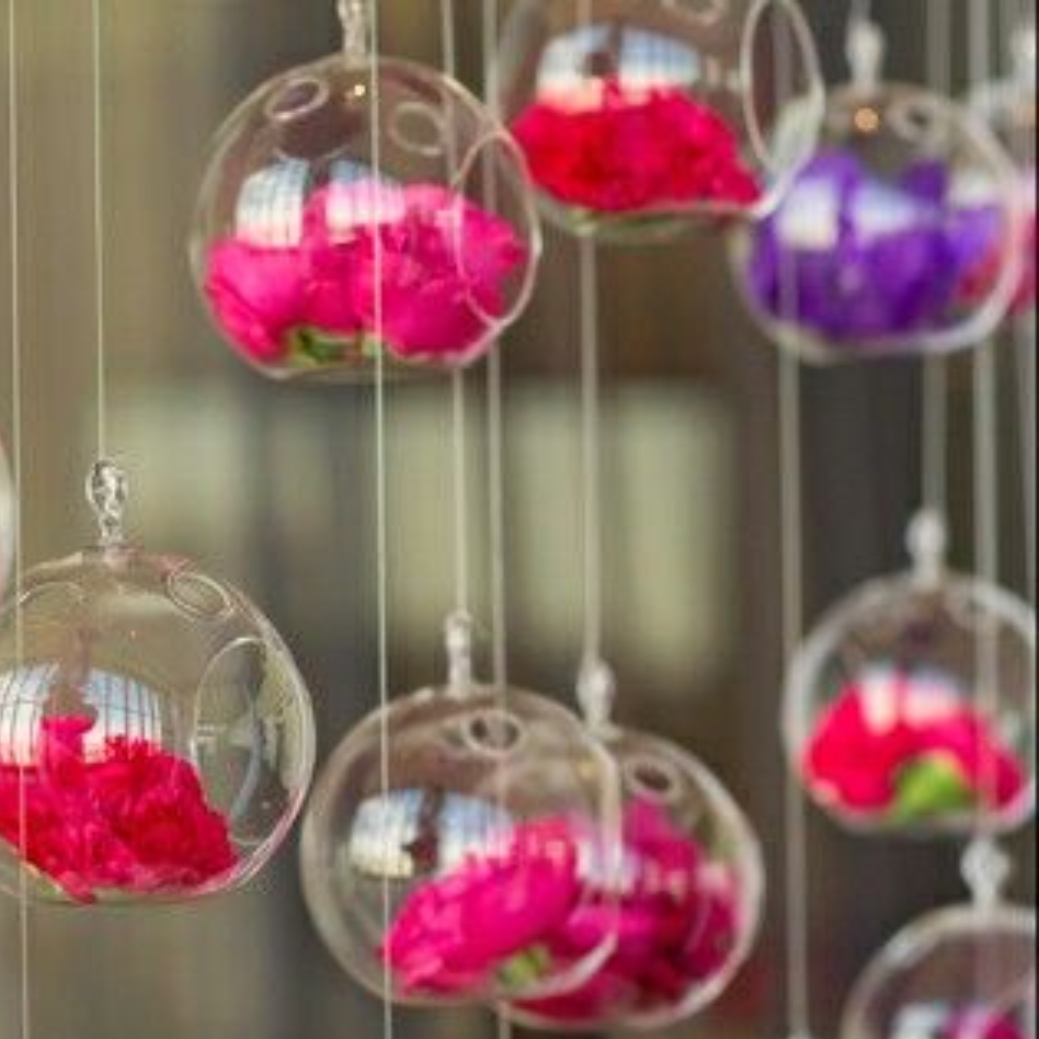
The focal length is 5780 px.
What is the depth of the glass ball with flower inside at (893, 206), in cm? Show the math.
Endpoints: (866, 12), (866, 357)
True size ≈ 8.9 cm
Size in the image = 357 - 12 = 345 px
Distance from the camera = focal length · true size / size in the image = 5780 · 8.9 / 345 = 149.1 cm
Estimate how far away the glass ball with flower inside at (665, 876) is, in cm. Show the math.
Endpoints: (666, 738), (577, 1030)
True size ≈ 7.8 cm
Size in the image = √((666 - 577)² + (1030 - 738)²) = 305 px
Distance from the camera = focal length · true size / size in the image = 5780 · 7.8 / 305 = 147.8 cm
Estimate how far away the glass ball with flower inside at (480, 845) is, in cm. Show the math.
Endpoints: (300, 845), (621, 845)
True size ≈ 7.5 cm
Size in the image = 621 - 300 = 321 px
Distance from the camera = focal length · true size / size in the image = 5780 · 7.5 / 321 = 135.0 cm
